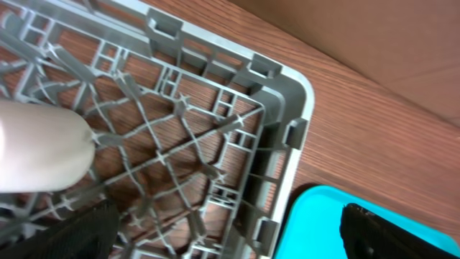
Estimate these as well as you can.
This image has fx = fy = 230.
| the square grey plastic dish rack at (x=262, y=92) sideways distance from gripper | right: 36 millimeters |
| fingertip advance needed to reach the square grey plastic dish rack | 181 millimeters |
